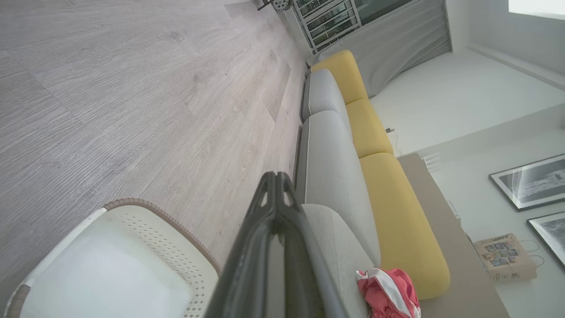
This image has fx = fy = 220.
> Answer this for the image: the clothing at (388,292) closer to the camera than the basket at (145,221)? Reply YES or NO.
NO.
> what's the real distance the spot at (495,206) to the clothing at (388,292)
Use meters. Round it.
About 1.9 m.
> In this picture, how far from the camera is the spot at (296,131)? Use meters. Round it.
About 1.8 m.
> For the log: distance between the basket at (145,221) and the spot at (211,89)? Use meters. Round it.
About 0.6 m.
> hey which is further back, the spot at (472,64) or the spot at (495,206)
The spot at (472,64).
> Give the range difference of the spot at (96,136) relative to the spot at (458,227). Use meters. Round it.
About -1.0 m.
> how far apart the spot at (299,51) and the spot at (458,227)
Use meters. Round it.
About 2.8 m.
